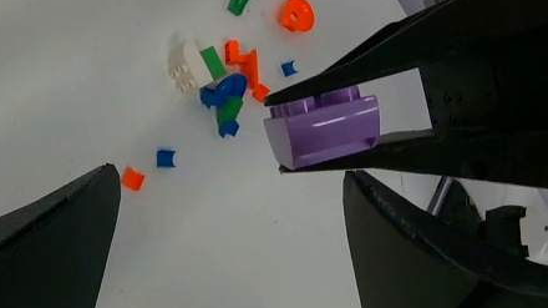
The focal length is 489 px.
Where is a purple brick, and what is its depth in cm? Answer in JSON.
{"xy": [327, 129], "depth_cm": 16.4}
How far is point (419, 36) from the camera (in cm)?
17.1
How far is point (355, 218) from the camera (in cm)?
13.7
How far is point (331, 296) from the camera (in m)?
0.561
